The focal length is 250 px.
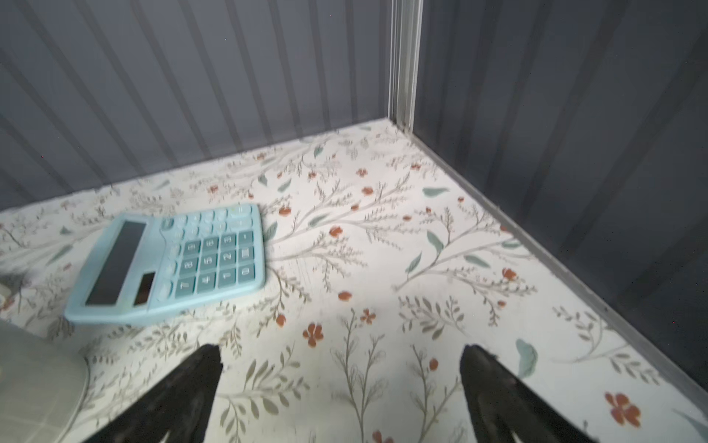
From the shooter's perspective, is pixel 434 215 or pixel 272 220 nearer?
pixel 434 215

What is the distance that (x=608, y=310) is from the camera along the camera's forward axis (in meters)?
0.22

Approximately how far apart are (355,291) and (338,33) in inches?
14.90

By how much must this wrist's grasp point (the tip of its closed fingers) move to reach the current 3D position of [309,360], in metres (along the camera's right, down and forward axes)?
(-0.022, 0.051, 0.092)

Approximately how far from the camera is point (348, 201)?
0.31 metres

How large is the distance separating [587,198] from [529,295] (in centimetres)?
10.6

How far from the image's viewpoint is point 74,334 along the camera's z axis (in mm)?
219

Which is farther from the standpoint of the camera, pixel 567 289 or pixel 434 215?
pixel 434 215

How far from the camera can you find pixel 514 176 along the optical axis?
0.29 m

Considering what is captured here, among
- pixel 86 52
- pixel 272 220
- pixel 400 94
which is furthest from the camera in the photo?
pixel 400 94

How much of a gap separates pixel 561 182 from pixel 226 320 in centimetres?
33.8

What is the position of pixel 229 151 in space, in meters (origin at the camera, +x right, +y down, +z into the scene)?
(-0.205, -0.110, 0.458)

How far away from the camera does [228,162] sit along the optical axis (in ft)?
1.33

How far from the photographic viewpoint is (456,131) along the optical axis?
37.2 cm

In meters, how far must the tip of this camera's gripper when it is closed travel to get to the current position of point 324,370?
0.10

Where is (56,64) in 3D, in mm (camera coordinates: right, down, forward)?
(-373, -186, 325)

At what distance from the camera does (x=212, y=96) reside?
39.8 centimetres

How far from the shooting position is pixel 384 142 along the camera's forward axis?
398mm

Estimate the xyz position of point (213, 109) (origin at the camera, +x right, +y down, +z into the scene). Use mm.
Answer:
(-209, -164, 409)

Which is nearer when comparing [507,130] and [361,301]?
[361,301]

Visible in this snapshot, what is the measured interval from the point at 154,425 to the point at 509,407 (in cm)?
9.6

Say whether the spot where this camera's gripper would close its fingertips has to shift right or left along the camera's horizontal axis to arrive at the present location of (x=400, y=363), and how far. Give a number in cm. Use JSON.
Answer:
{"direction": "right", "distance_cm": 4.4}

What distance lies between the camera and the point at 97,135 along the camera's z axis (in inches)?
15.11

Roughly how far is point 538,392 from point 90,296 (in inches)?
13.01

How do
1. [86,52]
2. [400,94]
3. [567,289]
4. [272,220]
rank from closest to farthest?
1. [567,289]
2. [272,220]
3. [86,52]
4. [400,94]

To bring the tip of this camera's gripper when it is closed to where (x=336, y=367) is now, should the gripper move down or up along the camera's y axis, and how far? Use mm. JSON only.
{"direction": "down", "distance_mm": 53}

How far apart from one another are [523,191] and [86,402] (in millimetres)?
439
